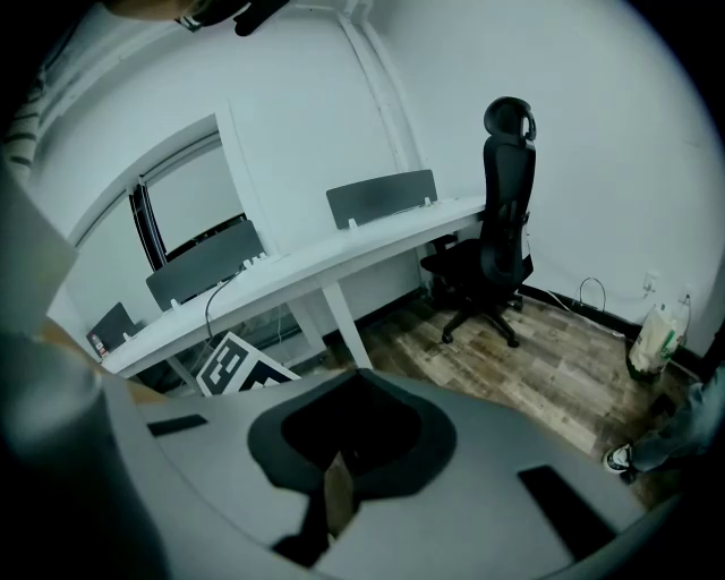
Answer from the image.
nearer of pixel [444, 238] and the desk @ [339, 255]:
The desk @ [339, 255].
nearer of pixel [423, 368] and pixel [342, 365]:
Pixel [423, 368].
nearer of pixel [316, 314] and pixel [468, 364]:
Pixel [468, 364].
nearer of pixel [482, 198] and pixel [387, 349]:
Pixel [482, 198].
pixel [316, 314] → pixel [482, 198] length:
124.7 centimetres.
